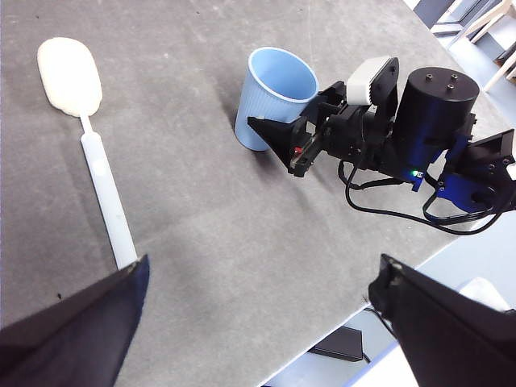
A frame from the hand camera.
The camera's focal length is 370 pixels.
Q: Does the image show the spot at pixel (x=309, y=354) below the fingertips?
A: Yes
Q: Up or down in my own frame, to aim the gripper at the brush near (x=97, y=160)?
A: Down
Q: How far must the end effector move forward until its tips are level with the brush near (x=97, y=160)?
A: 24.0 cm
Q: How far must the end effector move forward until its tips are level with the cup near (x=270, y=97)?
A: 28.6 cm
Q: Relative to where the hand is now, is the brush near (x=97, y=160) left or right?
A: Left
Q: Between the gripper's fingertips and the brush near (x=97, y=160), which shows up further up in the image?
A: The brush near (x=97, y=160)
